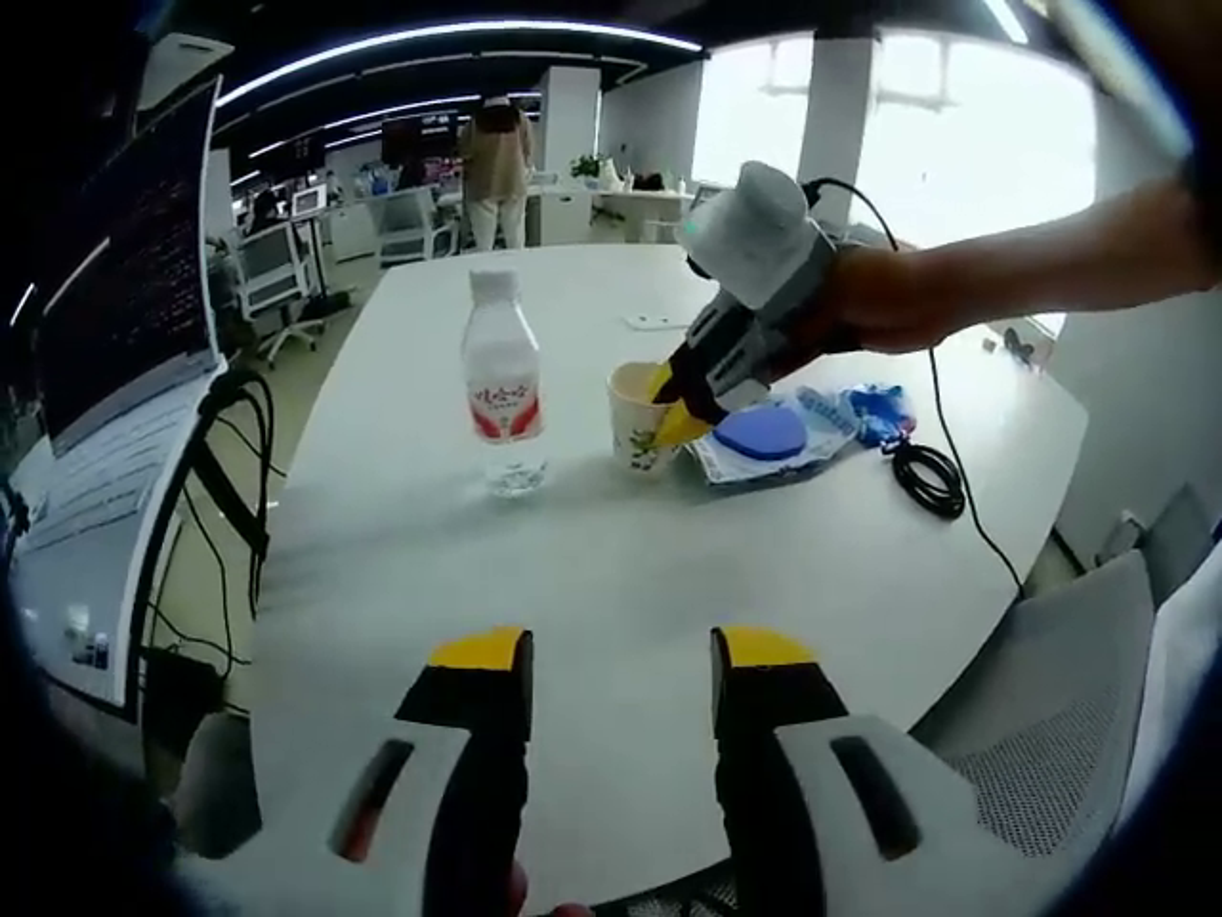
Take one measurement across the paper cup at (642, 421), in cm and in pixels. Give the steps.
True size ~ 9.2 cm
Edges: (637, 364), (647, 477)
Size in the image = sqrt((647 - 637)**2 + (477 - 364)**2) = 113 px
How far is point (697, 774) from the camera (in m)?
0.166
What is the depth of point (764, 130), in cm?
268.3
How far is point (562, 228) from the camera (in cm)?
281.0
